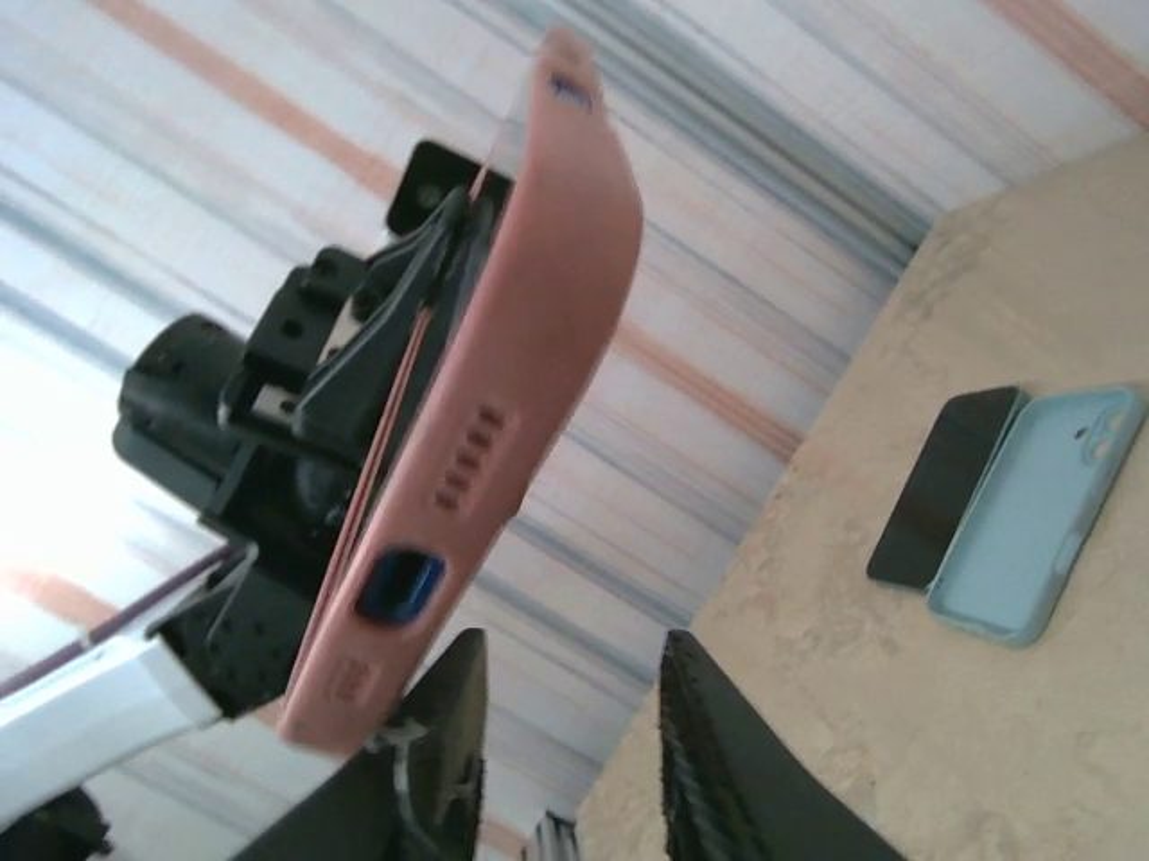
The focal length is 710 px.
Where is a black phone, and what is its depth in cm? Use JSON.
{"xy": [975, 420], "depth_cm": 46.5}
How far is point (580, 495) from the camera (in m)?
0.75
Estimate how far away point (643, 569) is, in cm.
76.2
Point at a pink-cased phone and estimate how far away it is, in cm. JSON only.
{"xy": [541, 321], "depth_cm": 5.1}
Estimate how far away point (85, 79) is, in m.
0.68
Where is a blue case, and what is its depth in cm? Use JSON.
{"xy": [1034, 506], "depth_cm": 38.5}
